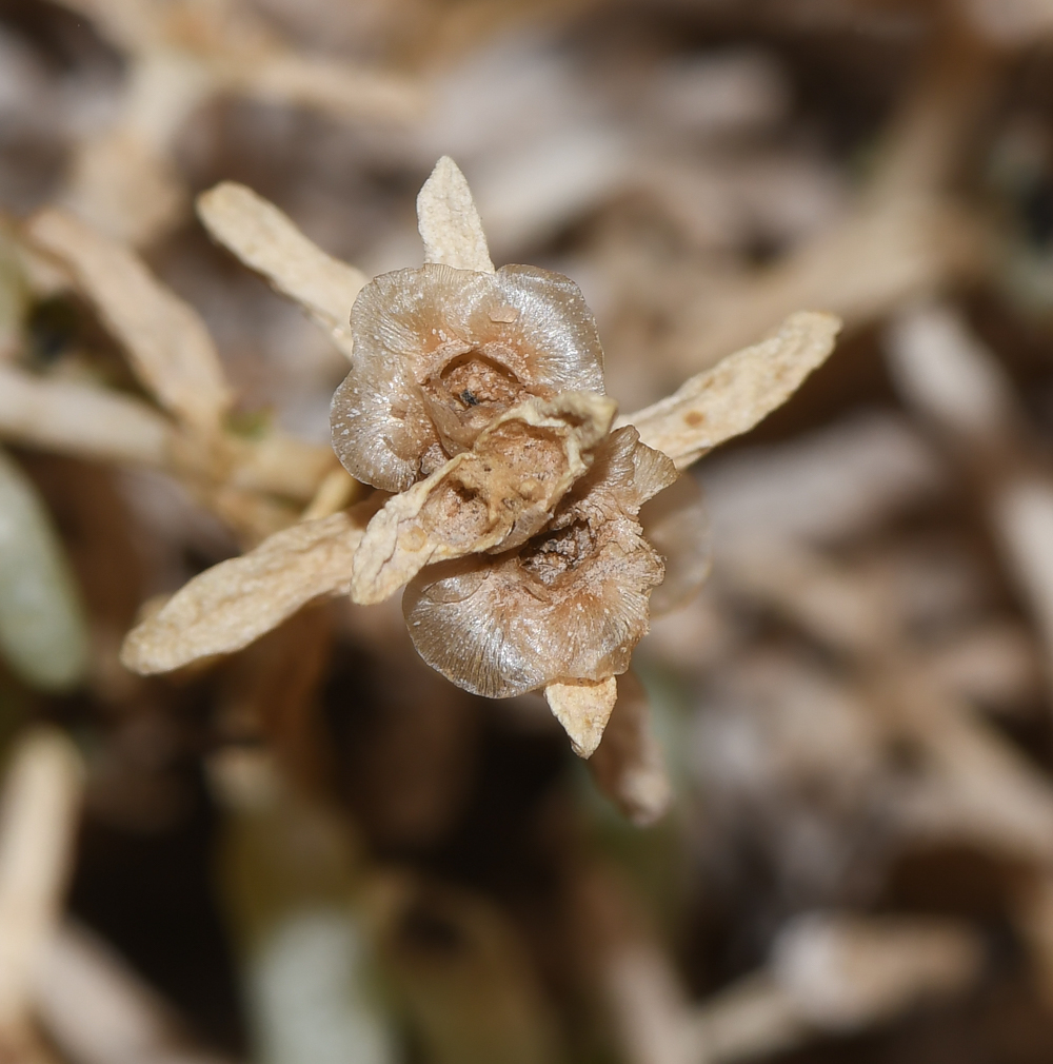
Q: Distance of the dry leaf at (249, 593) relative to the spot at pixel (482, 446)?
A: 0.4 in.
Q: Compute the depth of the dry leaf at (249, 593) in camera coordinates.
(1) 1.5 in
(2) 2.6 in
(3) 4.4 in
A: 2
Q: Estimate the real-world distance between the spot at pixel (530, 308) and the seidlitzia rosmarinus specimen at (476, 467).
A: 0.2 in.
